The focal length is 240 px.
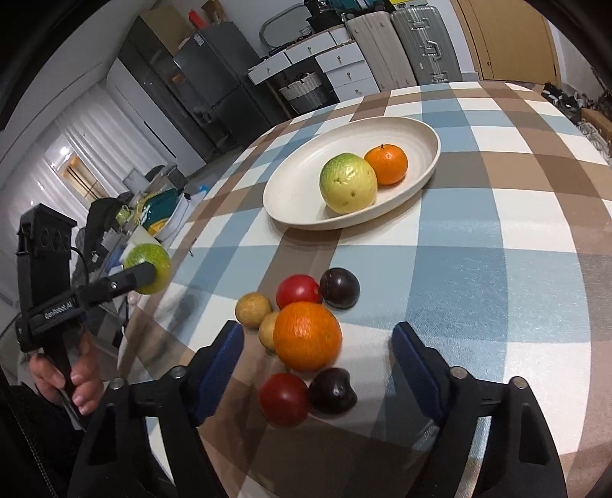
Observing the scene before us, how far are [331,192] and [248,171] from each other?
0.315 meters

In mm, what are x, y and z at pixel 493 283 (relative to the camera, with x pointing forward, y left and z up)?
(115, -109, -11)

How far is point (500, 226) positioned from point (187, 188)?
6.760 feet

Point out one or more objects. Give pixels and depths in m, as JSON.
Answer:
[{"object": "small orange mandarin", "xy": [387, 162], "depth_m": 0.181}, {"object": "big round orange", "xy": [307, 336], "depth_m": 0.117}]

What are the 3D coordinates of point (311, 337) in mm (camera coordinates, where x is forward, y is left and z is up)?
(116, 3, -37)

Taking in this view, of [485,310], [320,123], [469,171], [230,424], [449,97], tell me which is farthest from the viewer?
[320,123]

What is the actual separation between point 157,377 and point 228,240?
19.9 centimetres

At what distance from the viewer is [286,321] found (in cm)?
12.4

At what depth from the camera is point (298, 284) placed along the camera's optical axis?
0.503 ft

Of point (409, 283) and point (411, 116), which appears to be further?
point (411, 116)

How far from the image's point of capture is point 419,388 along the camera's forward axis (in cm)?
7.6

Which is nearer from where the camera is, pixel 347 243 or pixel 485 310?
pixel 485 310

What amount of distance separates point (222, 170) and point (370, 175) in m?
2.639

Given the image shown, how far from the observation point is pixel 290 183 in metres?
0.278

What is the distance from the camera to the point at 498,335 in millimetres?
98

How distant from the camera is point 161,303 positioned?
29.1cm

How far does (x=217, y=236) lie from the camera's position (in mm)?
312

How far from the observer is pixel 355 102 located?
0.417 m
